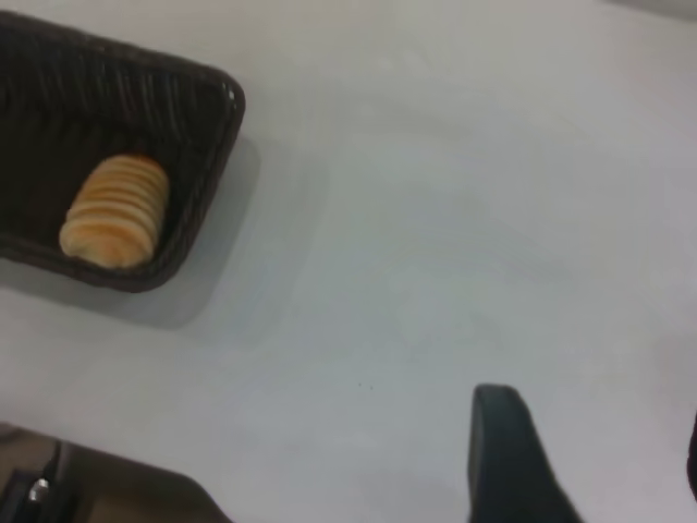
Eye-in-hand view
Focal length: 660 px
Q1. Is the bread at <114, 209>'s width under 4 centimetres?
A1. No.

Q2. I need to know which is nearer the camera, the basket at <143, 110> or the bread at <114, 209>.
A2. That's the bread.

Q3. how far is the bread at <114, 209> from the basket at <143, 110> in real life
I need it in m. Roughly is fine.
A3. ~0.14 metres

